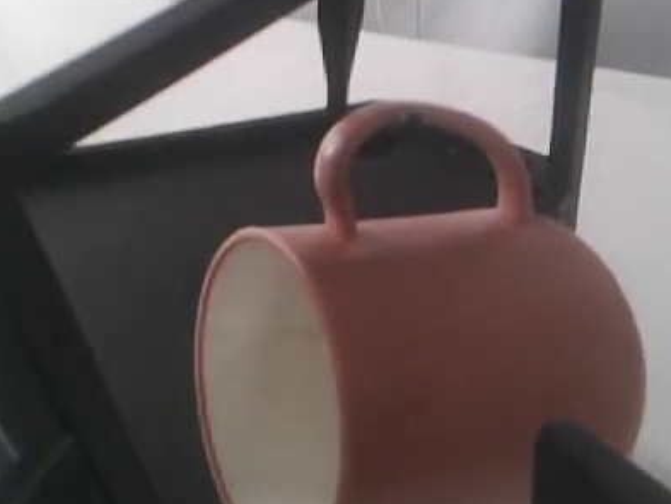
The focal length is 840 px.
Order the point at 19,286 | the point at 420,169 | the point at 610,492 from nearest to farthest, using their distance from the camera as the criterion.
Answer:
the point at 610,492, the point at 19,286, the point at 420,169

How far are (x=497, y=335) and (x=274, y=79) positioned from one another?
58.6cm

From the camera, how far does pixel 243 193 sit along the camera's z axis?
0.353m

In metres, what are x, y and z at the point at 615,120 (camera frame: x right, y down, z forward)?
(0.214, -0.101, 0.665)

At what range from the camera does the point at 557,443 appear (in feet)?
0.365

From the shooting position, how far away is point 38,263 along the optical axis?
150 mm

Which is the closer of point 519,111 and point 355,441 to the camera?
point 355,441

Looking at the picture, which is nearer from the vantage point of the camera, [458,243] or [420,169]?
[458,243]

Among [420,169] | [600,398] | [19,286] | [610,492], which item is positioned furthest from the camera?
[420,169]

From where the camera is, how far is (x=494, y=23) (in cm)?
81.0

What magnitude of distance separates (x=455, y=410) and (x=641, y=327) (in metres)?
0.368

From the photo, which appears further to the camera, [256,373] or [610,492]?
[256,373]

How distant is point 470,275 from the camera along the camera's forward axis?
0.190 metres

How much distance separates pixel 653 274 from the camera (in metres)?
0.542

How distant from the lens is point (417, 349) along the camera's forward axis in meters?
0.176

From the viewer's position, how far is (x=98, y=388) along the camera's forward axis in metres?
0.175

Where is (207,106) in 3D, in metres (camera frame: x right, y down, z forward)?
(-0.109, -0.123, 0.714)

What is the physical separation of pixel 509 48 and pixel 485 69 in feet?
0.333

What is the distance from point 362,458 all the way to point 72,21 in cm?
81.6

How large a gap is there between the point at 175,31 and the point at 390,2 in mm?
723

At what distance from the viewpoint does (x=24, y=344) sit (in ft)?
0.501

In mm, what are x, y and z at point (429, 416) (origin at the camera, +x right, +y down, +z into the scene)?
(19, 34, 174)

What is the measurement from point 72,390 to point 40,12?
2.704ft
